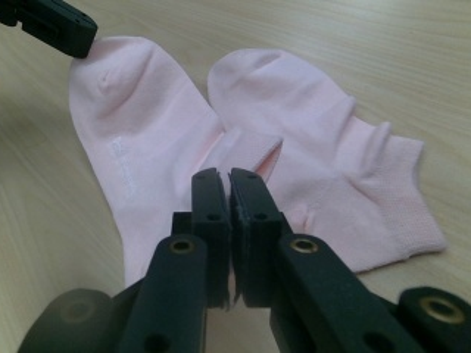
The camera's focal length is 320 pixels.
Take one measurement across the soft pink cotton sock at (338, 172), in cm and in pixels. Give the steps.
Physical size: about 18.0 cm
Edge pixels: (208, 81), (444, 247)
Apparent size = sqrt((444 - 208)^2 + (247 - 81)^2) = 289 px
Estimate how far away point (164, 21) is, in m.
0.333
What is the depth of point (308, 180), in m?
0.176
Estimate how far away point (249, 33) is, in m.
0.284
